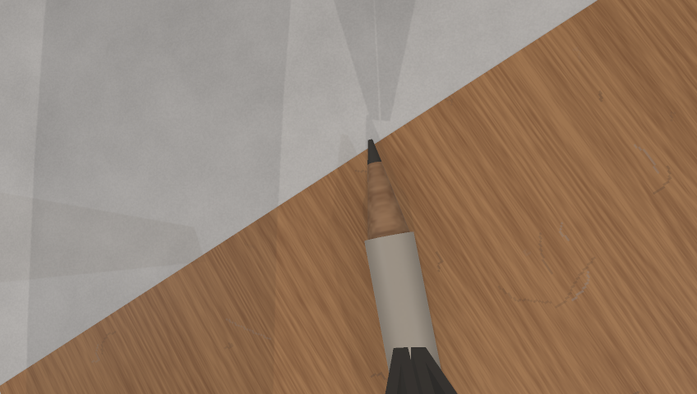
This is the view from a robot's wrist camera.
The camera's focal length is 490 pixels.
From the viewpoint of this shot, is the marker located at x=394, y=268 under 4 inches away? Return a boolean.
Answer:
false
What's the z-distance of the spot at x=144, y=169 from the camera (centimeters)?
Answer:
19.1 centimeters
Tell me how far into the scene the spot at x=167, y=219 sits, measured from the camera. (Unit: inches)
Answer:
7.4 inches
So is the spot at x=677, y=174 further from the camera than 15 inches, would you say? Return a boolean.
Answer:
false
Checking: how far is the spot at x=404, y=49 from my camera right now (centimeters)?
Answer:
17.9 centimeters
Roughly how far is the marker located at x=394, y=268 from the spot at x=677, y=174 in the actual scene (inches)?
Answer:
3.9 inches
